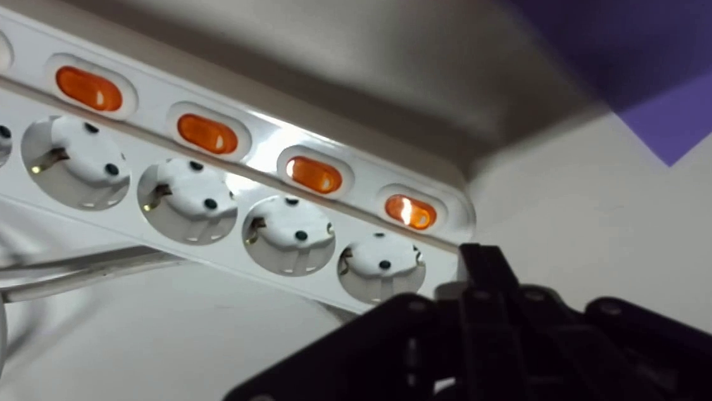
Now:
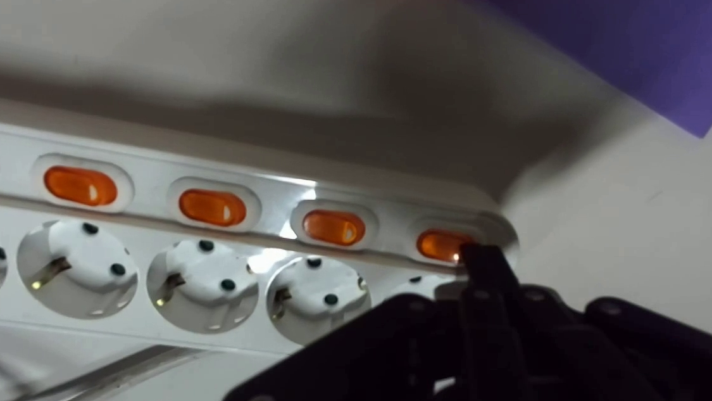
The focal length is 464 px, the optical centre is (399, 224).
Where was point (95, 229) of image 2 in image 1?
[95, 130]
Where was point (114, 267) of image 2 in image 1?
[108, 167]
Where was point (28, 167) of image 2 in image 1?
[42, 61]
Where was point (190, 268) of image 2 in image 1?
[178, 182]
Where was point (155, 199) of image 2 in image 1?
[156, 115]
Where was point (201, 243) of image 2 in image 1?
[192, 163]
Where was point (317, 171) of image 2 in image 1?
[308, 121]
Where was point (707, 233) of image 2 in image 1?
[648, 246]
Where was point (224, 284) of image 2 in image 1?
[207, 202]
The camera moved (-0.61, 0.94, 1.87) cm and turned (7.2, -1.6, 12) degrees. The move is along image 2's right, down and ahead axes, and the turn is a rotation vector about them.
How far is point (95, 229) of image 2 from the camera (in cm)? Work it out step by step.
Same point in image 1: (95, 130)
Lens distortion: small
Without the rotation = (95, 130) rotated by (-7.2, 1.6, -12) degrees = (109, 252)
Shift in y = 252 - 229 = 23 px
Pixels from centre = 252 - 224 = 28 px
Depth = (focal length × move down - pixels from centre × move ahead) / shift = (464 × 0.94 - 28 × 1.87) / 23 = (436.16 - 52.36) / 23 = 383.8 / 23 = 16.7 cm
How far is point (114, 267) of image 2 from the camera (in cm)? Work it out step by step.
Same point in image 1: (108, 167)
Lens distortion: small
Without the rotation = (108, 167) rotated by (-7.2, 1.6, -12) degrees = (126, 285)
Shift in y = 285 - 267 = 18 px
Pixels from centre = 285 - 224 = 61 px
Depth = (focal length × move down - pixels from centre × move ahead) / shift = (464 × 0.94 - 61 × 1.87) / 18 = (436.16 - 114.07) / 18 = 322.09 / 18 = 17.9 cm
